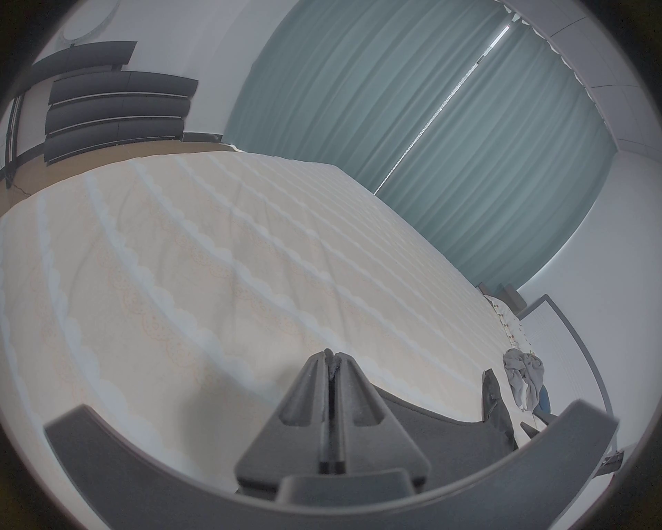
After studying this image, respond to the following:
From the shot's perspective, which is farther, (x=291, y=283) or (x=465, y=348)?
(x=465, y=348)

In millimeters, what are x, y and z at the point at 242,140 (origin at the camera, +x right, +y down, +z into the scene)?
(-936, -1352, 1587)

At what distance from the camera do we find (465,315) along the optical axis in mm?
501

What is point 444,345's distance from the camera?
293 millimetres

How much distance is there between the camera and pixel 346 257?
31.1cm

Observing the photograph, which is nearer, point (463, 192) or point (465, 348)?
point (465, 348)

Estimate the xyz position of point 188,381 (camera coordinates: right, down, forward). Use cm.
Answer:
(-9.3, 7.7, 8.6)

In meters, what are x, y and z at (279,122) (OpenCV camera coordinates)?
(-0.459, -1.321, 1.353)

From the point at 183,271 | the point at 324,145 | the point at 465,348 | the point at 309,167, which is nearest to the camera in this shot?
the point at 183,271

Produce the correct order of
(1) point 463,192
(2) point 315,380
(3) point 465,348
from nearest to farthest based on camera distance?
(2) point 315,380, (3) point 465,348, (1) point 463,192

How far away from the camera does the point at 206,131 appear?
1.479 metres

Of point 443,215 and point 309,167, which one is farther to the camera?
point 443,215

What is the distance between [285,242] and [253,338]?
147mm

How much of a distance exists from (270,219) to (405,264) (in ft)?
1.198

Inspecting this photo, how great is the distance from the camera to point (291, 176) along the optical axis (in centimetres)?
46.2

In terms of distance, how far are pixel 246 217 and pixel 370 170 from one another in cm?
133.5

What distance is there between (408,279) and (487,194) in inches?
55.17

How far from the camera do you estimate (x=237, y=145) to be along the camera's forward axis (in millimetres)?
1642

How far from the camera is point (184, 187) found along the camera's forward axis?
0.662 feet

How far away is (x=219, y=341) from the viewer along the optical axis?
11.7 cm

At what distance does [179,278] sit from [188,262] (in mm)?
21

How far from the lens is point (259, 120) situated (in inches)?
55.21

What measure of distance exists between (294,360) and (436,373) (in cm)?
22.9
